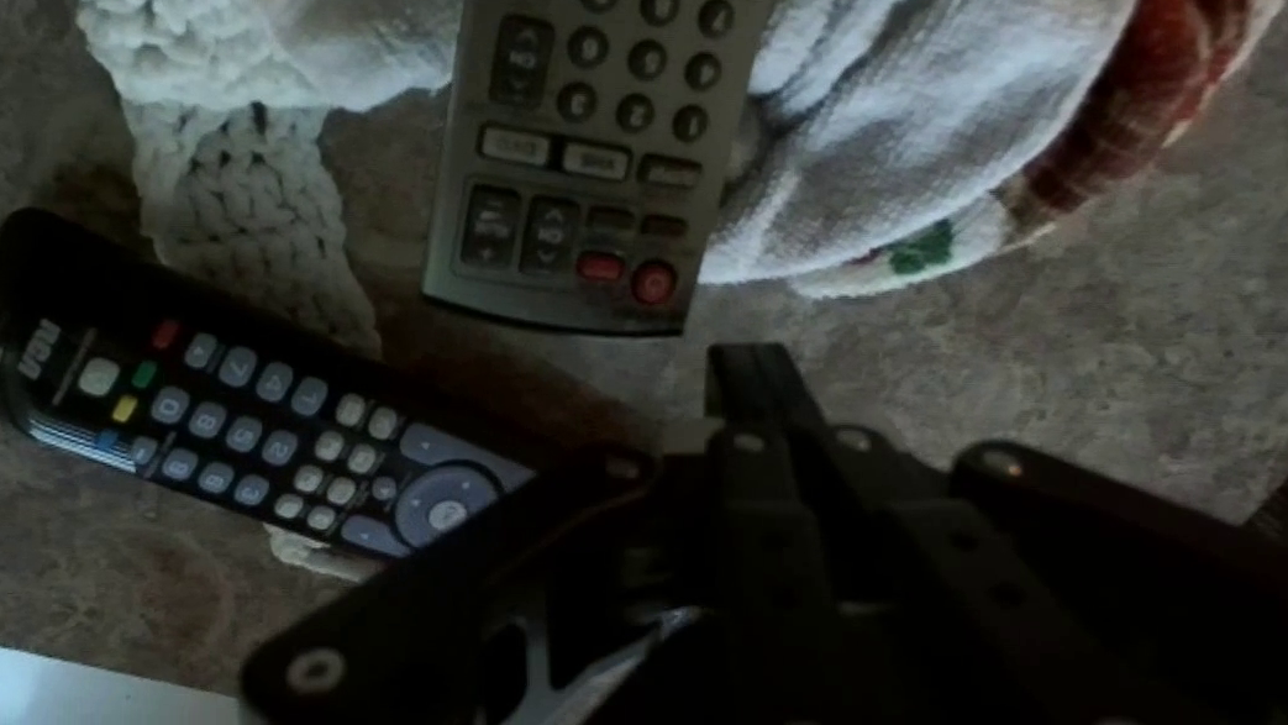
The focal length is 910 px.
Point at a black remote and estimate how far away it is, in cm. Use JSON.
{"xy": [264, 418], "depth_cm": 20.4}
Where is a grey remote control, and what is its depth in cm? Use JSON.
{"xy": [603, 83], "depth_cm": 14.7}
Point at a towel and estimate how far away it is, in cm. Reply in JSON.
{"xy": [944, 47], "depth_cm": 16.2}
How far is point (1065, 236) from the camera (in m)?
0.254
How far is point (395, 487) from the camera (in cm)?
22.0
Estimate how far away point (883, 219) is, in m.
0.186
